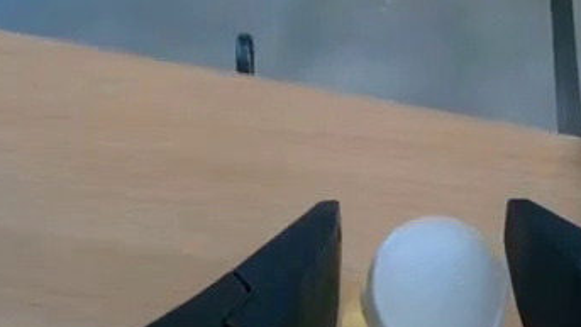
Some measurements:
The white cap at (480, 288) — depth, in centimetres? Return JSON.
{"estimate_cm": 9.9}
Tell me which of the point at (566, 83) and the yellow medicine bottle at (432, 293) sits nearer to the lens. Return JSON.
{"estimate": "yellow medicine bottle at (432, 293)"}
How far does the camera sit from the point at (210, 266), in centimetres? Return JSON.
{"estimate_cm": 16.2}
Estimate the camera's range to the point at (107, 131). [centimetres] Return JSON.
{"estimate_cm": 17.7}
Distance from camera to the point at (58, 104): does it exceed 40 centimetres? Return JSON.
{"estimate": false}
